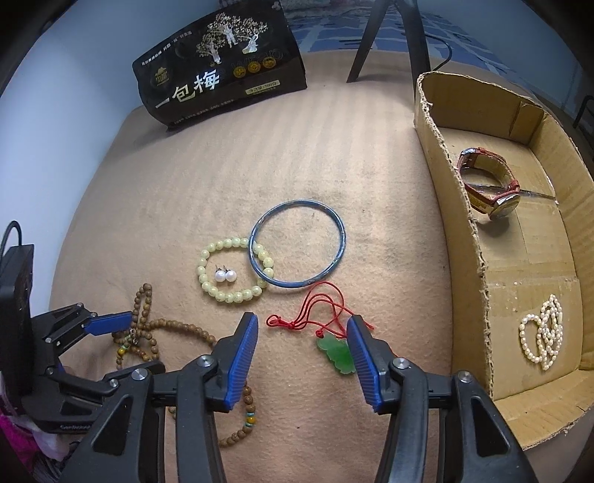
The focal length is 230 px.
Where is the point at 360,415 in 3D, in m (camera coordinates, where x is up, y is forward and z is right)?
(-0.098, 0.113, 0.038)

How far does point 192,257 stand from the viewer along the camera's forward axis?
0.185 metres

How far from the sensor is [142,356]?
0.162 meters

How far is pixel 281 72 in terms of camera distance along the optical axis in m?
0.218

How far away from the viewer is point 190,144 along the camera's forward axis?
0.846 feet

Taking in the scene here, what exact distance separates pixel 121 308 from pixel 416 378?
26.9 centimetres

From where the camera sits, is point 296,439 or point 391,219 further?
point 391,219

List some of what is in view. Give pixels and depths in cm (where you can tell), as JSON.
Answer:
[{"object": "blue bangle", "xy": [297, 285]}, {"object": "black packet", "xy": [223, 74], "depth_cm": 21.5}, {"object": "pearl strand", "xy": [544, 331]}, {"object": "red-strapped watch", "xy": [490, 186]}, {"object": "pale bead bracelet", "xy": [230, 297]}, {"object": "red cord", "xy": [319, 297]}]

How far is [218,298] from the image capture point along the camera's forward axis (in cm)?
16.1

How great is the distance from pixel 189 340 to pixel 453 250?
0.650 feet

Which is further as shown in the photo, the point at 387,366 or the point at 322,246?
the point at 322,246

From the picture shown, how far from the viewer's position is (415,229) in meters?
0.146

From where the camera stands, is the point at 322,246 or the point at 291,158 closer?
the point at 322,246

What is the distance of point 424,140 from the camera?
0.145 meters

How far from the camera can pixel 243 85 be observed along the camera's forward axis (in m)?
0.230

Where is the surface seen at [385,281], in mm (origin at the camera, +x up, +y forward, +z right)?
(-15, 139, 56)

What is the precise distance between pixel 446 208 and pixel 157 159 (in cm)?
35.9

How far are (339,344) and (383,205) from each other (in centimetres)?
10.3
